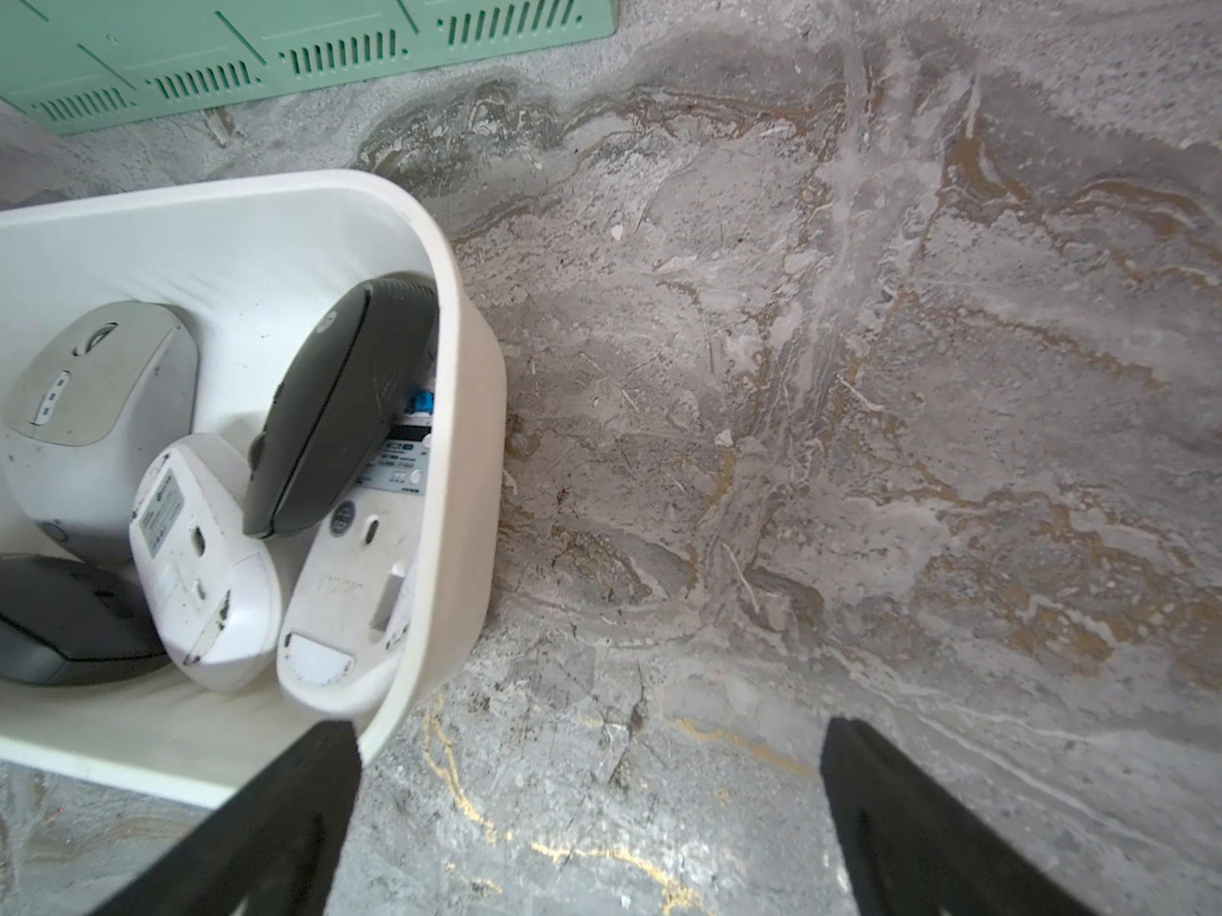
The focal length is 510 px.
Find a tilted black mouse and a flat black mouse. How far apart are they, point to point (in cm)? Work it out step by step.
Tilted black mouse: at (343, 415), depth ≈ 15.8 cm
Flat black mouse: at (32, 622), depth ≈ 17.2 cm
Gap across the image ≈ 12.8 cm
Depth gap = 17.2 - 15.8 = 1.4 cm
Total distance = √(gap across the image² + depth gap²) = √(12.8² + 1.4²) = 12.9 cm
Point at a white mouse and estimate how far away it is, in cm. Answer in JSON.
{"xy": [358, 589], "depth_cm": 16.0}
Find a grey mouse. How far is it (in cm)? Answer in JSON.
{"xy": [96, 415], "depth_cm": 20.5}
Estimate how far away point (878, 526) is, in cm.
16.4
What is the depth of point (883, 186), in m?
0.179
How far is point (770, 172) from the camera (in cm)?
19.0
